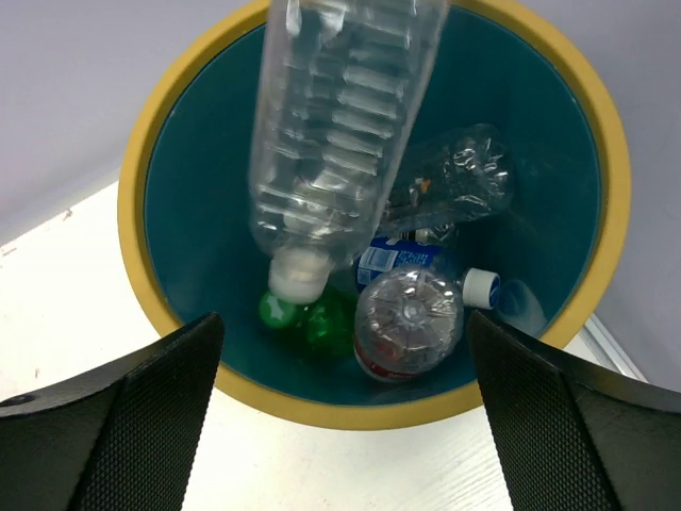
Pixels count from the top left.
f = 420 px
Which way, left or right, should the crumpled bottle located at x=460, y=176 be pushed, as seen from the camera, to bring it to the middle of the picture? left
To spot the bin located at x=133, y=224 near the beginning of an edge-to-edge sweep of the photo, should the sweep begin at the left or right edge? left
